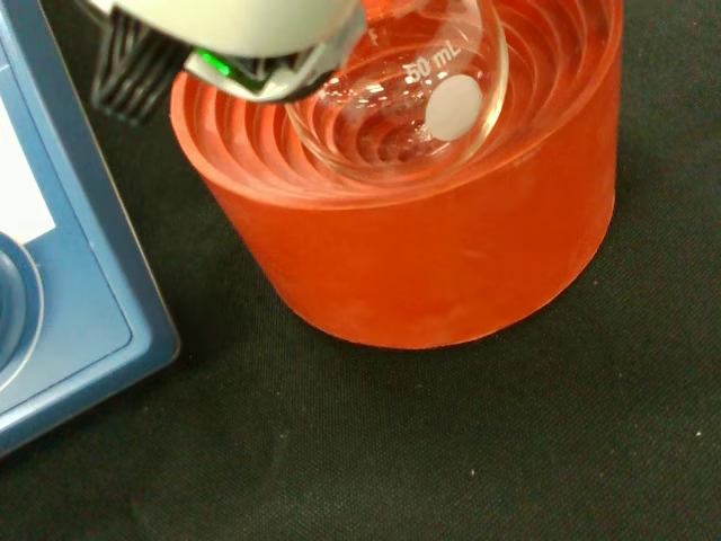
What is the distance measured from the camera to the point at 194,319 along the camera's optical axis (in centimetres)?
17.8

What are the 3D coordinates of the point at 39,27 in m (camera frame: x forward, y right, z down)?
(0.193, -0.090, -0.068)

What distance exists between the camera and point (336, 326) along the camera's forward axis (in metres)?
0.157

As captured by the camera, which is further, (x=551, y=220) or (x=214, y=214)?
(x=214, y=214)

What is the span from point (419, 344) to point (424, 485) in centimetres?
3.0

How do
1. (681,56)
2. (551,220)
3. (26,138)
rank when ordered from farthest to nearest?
1. (681,56)
2. (26,138)
3. (551,220)

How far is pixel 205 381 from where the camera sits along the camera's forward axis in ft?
0.548

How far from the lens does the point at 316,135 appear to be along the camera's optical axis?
147 mm

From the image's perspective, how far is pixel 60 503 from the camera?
15.9cm

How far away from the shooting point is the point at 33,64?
0.550 feet

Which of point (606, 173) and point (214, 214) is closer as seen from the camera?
point (606, 173)

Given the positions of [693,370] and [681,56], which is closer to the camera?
[693,370]

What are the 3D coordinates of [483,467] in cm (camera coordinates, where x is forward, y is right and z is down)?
(14.1, 2.4, 4.0)

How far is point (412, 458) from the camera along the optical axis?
145 mm

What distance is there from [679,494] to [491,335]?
1.90 inches

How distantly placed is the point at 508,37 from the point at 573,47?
0.060 ft

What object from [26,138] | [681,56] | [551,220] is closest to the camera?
[551,220]

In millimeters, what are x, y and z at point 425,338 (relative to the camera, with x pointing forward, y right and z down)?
(152, 14, 15)

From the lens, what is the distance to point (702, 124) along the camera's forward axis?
173 mm

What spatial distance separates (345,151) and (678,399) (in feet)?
0.277

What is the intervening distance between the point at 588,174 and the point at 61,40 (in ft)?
0.679

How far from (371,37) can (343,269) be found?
4.6 cm

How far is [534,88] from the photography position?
5.58 inches
